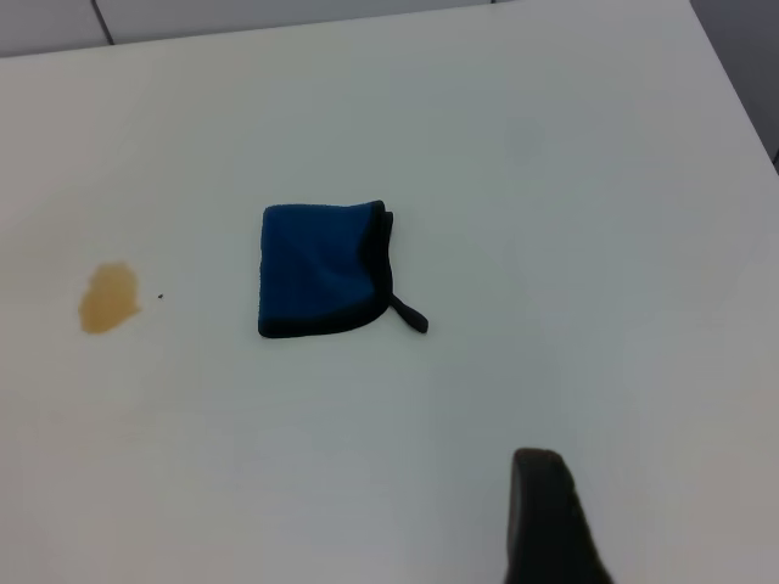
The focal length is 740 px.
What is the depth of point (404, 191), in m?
0.649
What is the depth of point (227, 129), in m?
0.711
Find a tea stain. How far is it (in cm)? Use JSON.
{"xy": [110, 303], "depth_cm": 60.3}
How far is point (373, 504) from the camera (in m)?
0.491
